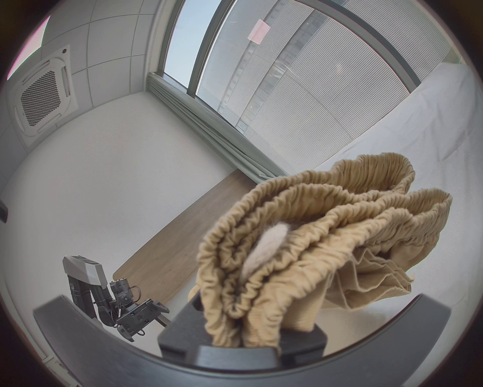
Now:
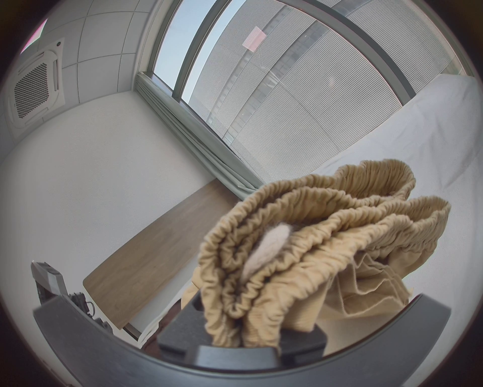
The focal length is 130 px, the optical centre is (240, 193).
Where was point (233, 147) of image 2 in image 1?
[252, 139]
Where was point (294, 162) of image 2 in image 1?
[311, 150]
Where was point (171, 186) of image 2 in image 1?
[196, 179]
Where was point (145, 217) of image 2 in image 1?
[173, 208]
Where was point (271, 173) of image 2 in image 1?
[290, 161]
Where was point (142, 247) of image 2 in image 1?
[173, 237]
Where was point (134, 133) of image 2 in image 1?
[153, 131]
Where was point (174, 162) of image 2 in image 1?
[196, 156]
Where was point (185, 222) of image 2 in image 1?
[212, 211]
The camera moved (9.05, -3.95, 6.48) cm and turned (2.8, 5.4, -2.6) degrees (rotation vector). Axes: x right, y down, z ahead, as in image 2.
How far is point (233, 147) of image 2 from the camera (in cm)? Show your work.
In image 1: (252, 139)
Lens distortion: small
Corrected for the turn = (252, 139) rotated by (-2.8, -5.4, 2.6) degrees = (242, 147)
Shift in x = 242 - 233 = 9 px, too small to triangulate
Depth ≈ 127.1 cm
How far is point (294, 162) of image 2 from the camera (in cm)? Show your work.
In image 1: (311, 150)
Lens distortion: too large to triangulate
Depth ≈ 102.3 cm
